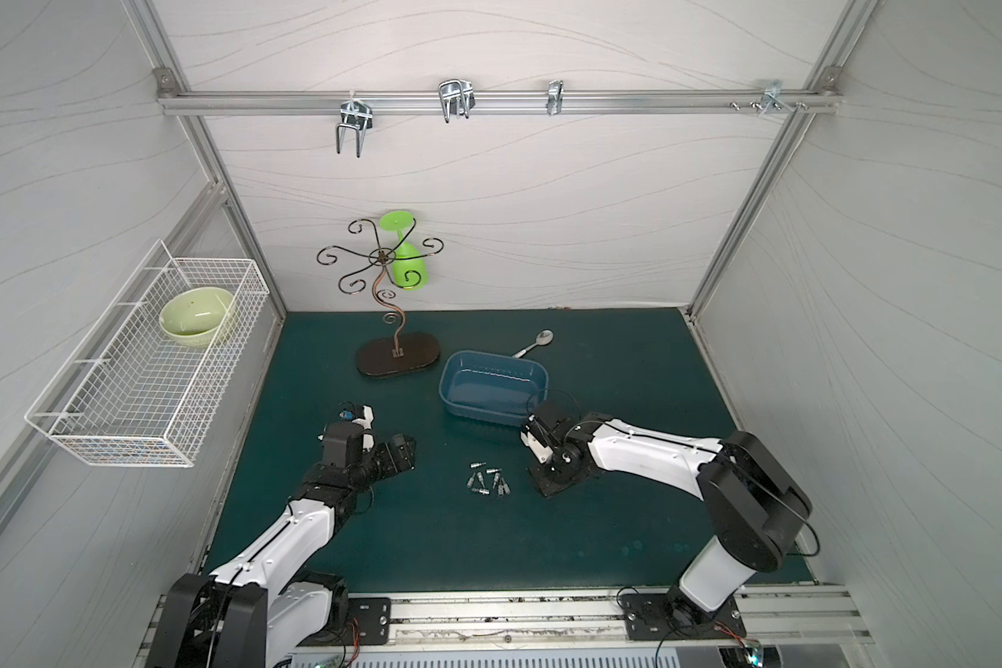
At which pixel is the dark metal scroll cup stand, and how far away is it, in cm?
(381, 360), 109.3 cm
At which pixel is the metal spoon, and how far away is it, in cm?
(545, 336), 116.3 cm
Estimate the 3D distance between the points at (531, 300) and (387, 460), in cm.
66.2
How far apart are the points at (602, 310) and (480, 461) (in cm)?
60.0
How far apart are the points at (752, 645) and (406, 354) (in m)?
0.892
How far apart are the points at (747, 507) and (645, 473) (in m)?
0.126
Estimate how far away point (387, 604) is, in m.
0.763
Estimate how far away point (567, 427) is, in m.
0.734
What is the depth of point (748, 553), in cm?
47.2
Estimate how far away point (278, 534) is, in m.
0.529
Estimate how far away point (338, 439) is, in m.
0.674
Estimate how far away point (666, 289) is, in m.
1.229
